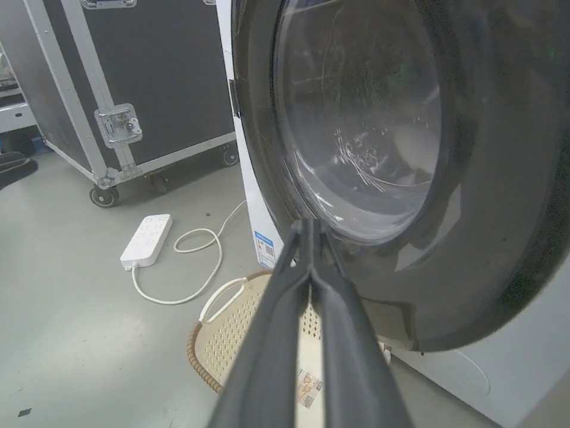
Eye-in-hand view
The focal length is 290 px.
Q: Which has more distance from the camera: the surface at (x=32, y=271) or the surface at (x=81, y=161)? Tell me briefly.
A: The surface at (x=81, y=161), by depth.
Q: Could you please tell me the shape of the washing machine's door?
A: The washing machine's door is round.
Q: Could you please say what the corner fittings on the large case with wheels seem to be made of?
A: Silvery metal
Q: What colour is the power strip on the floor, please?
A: White
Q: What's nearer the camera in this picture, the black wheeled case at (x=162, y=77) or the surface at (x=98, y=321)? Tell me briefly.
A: The surface at (x=98, y=321) sits closer.
